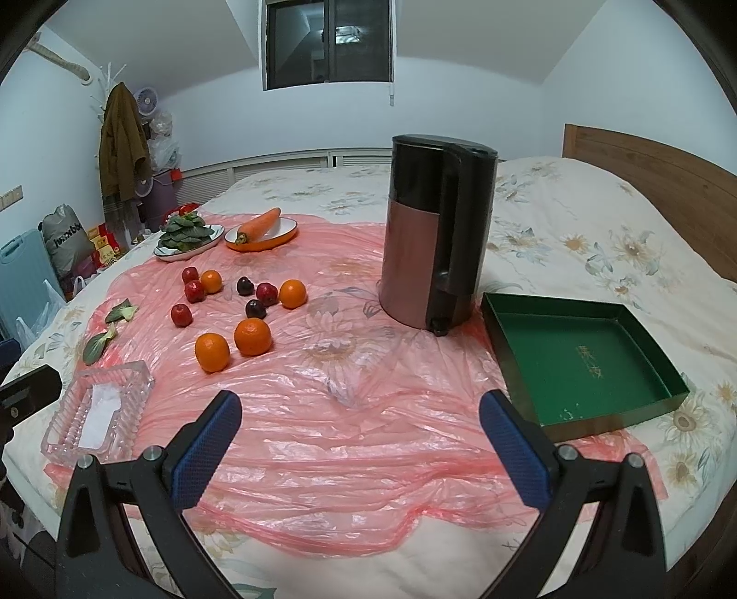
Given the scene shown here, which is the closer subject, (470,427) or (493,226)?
(470,427)

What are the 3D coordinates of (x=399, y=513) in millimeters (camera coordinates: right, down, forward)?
(26, 142, 157)

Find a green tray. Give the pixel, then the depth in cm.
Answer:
(576, 364), 28.0 cm

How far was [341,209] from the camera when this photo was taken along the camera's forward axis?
747 mm

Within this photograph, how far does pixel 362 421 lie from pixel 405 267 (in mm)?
195

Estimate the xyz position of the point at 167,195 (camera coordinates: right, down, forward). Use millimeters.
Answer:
(-1559, -914, 1759)

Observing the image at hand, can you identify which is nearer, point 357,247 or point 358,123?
point 357,247

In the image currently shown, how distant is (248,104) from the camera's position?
157.4 cm

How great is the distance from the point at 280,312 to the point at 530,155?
2.261 m

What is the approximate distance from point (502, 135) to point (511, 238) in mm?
1656

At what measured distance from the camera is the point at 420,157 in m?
0.261

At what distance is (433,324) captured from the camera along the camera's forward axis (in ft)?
1.157

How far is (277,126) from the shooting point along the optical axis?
1.696m

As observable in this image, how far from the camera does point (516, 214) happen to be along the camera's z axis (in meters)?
0.735

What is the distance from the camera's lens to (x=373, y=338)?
33.1 centimetres

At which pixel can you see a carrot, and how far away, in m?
[260, 231], 0.579 m

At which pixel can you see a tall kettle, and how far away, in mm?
[435, 240], 305 mm

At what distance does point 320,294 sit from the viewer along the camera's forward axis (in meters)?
0.407

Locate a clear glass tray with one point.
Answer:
(99, 410)

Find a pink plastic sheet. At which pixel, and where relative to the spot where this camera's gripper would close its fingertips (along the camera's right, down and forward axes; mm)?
[323, 415], offset (-34, 56, 103)

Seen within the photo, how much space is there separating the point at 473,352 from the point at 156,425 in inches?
13.99

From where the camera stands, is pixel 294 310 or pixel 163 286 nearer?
pixel 294 310
